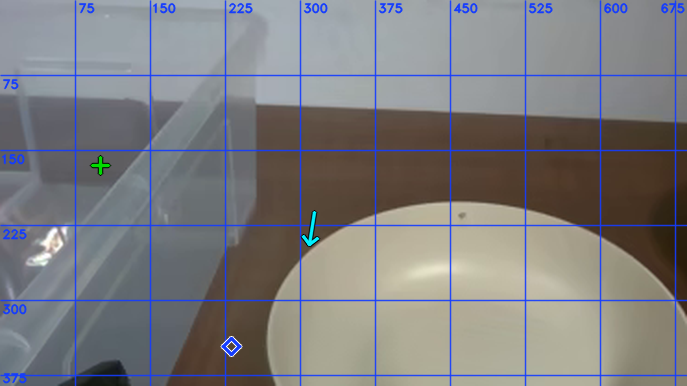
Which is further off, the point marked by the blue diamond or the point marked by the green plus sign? the point marked by the green plus sign
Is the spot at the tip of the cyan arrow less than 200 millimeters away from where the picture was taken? no
